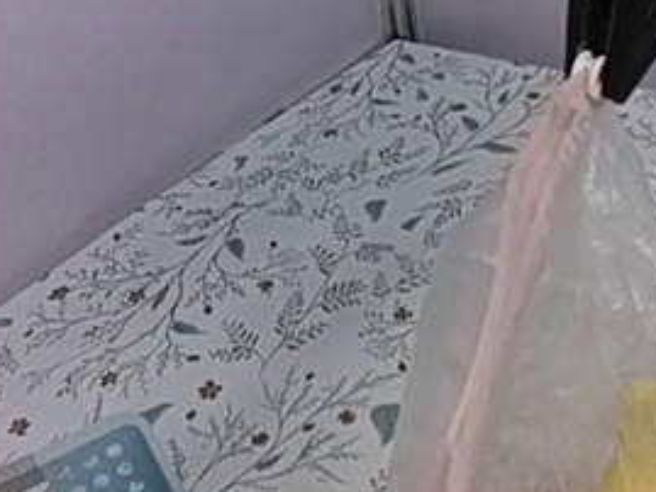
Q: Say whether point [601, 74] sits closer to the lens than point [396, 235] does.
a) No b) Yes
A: b
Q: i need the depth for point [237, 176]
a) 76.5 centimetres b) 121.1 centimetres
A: a
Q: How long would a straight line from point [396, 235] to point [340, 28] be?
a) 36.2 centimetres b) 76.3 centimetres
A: a
